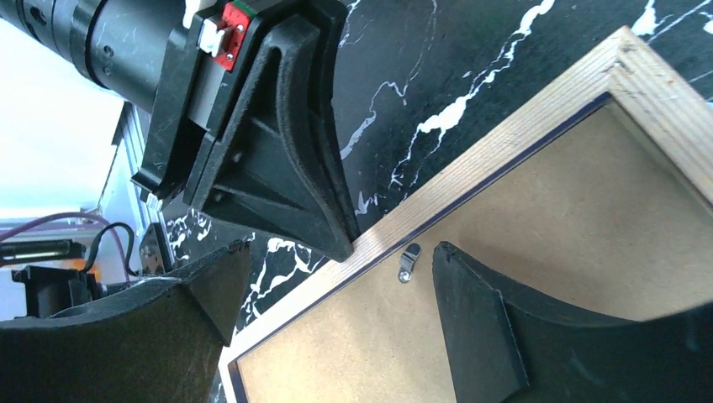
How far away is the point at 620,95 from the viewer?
118 millimetres

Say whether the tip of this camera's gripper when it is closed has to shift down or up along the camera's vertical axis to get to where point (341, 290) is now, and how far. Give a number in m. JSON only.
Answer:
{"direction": "down", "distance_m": 0.033}

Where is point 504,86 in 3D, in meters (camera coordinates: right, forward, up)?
(0.065, 0.160, 0.053)

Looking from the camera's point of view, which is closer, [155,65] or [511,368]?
[511,368]

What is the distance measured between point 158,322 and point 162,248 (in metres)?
0.412

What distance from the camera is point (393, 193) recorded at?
202 millimetres

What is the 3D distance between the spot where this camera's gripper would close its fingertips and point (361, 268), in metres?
0.048

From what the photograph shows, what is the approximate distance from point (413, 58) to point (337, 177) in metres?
0.079

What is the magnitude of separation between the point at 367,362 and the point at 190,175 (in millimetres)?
135

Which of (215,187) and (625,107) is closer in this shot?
(625,107)

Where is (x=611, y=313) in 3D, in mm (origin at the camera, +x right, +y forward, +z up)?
(89, 127, -38)

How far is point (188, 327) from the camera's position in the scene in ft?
0.310

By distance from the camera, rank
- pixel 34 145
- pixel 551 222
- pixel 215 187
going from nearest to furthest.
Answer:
pixel 551 222, pixel 215 187, pixel 34 145

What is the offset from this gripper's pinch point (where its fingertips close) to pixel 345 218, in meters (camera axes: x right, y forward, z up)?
(0.002, 0.037, 0.011)

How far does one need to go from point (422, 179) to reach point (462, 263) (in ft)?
0.275

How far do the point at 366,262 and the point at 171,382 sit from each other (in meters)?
0.117

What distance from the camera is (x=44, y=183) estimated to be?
0.587m

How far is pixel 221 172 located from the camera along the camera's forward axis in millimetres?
155

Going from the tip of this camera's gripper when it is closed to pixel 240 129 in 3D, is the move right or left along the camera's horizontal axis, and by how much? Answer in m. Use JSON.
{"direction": "left", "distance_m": 0.037}

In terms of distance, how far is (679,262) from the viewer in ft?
0.378

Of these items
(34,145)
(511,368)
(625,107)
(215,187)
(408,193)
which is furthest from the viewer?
(34,145)

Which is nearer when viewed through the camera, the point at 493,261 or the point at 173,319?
the point at 173,319

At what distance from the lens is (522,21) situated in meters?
0.155

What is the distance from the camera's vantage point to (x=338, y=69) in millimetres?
233

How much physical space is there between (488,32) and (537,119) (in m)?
0.057

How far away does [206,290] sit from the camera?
10.5 cm

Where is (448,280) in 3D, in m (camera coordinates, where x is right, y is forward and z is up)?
(0.031, 0.122, -0.025)
